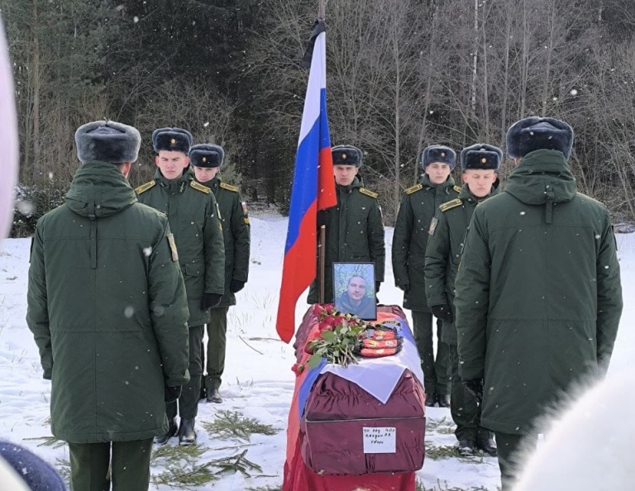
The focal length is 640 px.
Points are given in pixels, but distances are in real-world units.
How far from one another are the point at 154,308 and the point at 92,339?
0.96 ft

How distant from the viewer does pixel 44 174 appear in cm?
1661

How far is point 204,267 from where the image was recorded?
4.62 m

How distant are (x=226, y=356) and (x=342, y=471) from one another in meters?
4.03

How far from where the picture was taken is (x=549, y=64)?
20.1 m

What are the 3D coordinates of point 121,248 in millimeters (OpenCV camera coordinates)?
(-858, 13, 2812)

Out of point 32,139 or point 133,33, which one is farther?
point 133,33

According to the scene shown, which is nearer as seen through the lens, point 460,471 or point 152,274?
point 152,274

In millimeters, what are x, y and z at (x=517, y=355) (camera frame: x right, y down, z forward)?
(907, 501, 2912)

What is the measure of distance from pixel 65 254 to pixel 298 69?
2071cm

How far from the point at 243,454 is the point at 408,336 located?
142 cm

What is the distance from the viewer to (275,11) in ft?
74.0

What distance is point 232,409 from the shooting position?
17.2 ft

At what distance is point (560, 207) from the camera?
2906 millimetres

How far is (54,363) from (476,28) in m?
20.8

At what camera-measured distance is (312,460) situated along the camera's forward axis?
10.1ft

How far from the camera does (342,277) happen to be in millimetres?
4191

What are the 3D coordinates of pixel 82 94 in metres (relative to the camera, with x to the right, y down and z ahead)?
(-7.44, -4.77, 20.27)

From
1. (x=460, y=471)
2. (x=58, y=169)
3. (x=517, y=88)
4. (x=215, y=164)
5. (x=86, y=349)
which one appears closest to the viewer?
(x=86, y=349)

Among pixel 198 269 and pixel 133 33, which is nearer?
pixel 198 269

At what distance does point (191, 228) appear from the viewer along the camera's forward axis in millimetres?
4520

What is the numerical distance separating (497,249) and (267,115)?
70.0 ft

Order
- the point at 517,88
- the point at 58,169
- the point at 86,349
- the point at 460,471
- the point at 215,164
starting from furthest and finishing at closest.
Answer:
1. the point at 517,88
2. the point at 58,169
3. the point at 215,164
4. the point at 460,471
5. the point at 86,349
